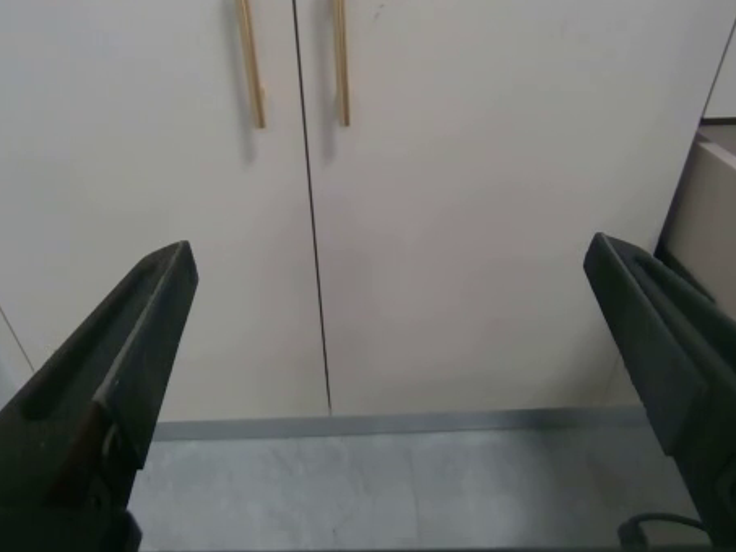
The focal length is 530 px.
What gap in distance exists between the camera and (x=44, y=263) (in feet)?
2.060

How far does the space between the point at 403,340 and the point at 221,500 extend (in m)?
0.415

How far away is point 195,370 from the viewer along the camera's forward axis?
74.9cm

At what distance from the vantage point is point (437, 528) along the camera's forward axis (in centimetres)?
81.4

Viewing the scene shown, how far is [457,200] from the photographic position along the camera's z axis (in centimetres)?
59.7

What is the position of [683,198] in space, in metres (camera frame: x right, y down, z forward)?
(0.374, -0.091, 0.626)

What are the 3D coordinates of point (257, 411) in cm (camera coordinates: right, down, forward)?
(-17.0, 21.0, 80.9)

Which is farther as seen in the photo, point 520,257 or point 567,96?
point 520,257

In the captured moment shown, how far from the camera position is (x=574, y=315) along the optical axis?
71.1 cm

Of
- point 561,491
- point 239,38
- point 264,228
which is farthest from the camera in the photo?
point 561,491

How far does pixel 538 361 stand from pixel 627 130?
34.8cm

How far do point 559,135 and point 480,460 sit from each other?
0.571 metres

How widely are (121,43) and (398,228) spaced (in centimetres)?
33.9

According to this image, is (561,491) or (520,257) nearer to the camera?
(520,257)

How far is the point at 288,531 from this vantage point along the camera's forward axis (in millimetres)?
810

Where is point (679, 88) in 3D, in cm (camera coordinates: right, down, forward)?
(31.4, -18.9, 53.0)

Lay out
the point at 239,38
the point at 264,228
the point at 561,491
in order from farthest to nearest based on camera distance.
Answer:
the point at 561,491 > the point at 264,228 > the point at 239,38

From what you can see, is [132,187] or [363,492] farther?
[363,492]

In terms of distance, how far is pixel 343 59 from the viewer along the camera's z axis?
0.478 meters

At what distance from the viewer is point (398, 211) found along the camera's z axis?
602 mm

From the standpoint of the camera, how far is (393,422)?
91.4 cm

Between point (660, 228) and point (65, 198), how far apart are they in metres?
0.688

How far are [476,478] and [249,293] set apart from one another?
499mm
